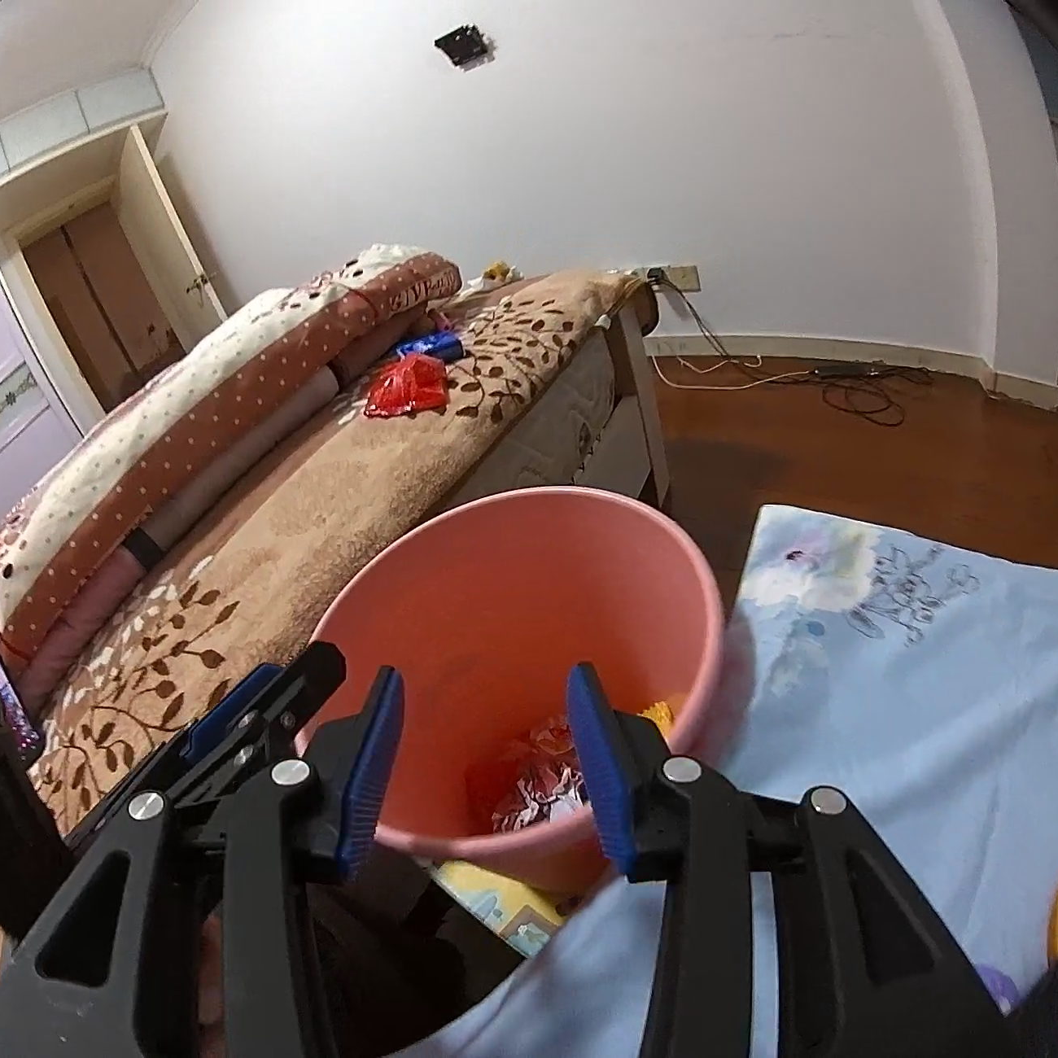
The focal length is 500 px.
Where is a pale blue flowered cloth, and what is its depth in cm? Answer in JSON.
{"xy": [889, 699], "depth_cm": 16.5}
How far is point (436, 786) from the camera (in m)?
0.333
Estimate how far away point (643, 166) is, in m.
1.110
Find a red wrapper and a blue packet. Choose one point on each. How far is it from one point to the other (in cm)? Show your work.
Red wrapper: at (413, 383), depth ≈ 51.5 cm
Blue packet: at (445, 347), depth ≈ 57.7 cm
Offset across the image ≈ 7.5 cm
Depth offset = 57.7 - 51.5 = 6.2 cm
Straight-line distance = sqrt(offset across the image^2 + depth offset^2) = sqrt(7.5^2 + 6.2^2) = 9.7 cm
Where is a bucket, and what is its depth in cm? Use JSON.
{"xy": [495, 596], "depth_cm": 34.6}
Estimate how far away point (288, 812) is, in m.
0.067
